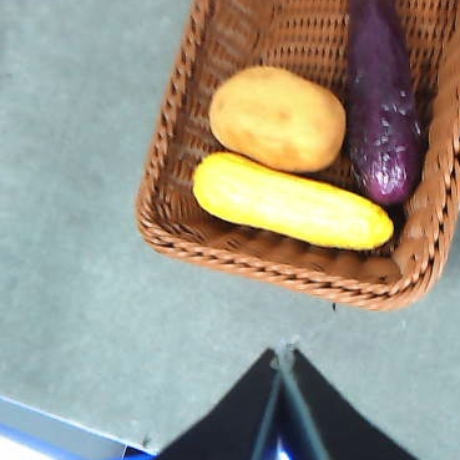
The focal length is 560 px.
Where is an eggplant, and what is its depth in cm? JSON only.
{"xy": [383, 91], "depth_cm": 33.3}
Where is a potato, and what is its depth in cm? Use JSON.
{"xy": [277, 117], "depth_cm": 32.9}
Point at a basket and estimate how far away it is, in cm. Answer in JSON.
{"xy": [254, 246], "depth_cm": 35.0}
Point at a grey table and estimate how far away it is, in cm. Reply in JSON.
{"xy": [18, 141], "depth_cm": 46.4}
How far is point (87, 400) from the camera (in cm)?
41.5
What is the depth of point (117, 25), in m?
0.452
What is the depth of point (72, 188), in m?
0.443
